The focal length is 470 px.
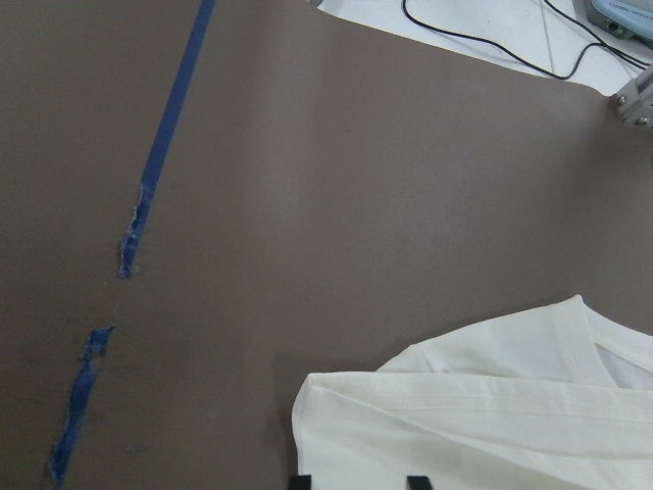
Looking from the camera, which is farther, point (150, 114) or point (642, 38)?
point (642, 38)

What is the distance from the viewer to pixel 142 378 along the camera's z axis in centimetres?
24.1

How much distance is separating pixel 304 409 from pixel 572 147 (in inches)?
12.46

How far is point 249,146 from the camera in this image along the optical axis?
318 mm

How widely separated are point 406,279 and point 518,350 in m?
0.084

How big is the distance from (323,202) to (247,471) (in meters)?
0.166

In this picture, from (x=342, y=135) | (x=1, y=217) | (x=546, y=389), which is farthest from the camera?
(x=342, y=135)

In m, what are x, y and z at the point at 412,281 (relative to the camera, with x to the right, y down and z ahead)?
(0.055, 0.022, 0.305)

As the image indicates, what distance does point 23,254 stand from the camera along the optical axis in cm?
25.2

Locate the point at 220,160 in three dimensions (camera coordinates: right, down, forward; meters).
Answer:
(-0.069, -0.056, 0.308)

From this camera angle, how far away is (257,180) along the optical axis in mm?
308

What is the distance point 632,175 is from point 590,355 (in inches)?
7.26

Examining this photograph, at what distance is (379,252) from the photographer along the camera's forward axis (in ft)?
1.011

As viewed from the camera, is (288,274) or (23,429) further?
(288,274)

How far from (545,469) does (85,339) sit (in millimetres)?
263

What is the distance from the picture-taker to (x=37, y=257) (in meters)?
0.253

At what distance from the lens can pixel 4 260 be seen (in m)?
0.248

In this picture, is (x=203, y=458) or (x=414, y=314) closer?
(x=203, y=458)

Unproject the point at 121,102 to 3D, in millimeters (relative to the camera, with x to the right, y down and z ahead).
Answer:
(-133, -94, 308)

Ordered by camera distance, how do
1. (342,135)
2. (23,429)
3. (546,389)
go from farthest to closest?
(342,135) > (546,389) > (23,429)

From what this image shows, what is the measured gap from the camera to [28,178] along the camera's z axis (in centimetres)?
27.0

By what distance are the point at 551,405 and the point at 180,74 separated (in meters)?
0.326

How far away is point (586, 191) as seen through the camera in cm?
38.2
